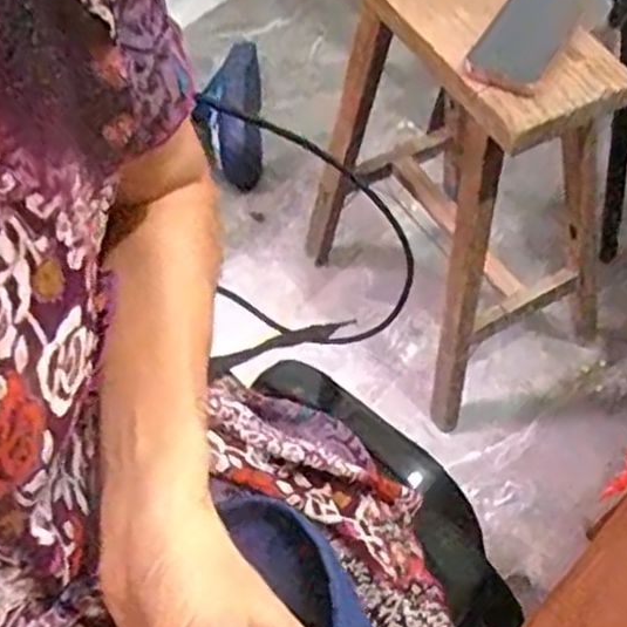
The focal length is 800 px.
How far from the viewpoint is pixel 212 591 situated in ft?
0.91

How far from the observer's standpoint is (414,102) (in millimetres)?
1587

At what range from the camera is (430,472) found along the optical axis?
0.66 metres

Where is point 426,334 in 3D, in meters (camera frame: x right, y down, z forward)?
(0.180, 0.034, 1.266)

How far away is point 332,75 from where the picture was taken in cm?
183.7

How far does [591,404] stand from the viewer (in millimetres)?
1198

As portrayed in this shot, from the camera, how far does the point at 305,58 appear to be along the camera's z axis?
1858 mm

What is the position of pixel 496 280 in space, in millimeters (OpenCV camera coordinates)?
(258, -46, 1118)

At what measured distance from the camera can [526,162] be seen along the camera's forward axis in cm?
141.0

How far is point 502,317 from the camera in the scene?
1.06 meters

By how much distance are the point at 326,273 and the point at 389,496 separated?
2.850 feet

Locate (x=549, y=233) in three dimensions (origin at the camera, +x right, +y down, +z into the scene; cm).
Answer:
(42.1, -14.1, 141.6)

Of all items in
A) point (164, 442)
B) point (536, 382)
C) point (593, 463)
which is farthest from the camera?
point (536, 382)

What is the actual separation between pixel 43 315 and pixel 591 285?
3.575ft

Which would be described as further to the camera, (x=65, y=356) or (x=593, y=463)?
(x=593, y=463)

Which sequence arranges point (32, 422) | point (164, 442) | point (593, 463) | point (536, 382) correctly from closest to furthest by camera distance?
point (32, 422) < point (164, 442) < point (593, 463) < point (536, 382)

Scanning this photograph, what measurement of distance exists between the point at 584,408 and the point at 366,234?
475 mm

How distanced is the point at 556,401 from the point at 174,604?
3.396ft

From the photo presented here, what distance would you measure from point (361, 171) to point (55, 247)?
40.12 inches

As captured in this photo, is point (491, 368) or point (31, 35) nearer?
point (31, 35)

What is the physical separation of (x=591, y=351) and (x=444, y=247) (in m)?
0.29

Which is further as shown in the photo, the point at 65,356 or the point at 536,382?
the point at 536,382

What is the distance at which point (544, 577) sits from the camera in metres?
0.93
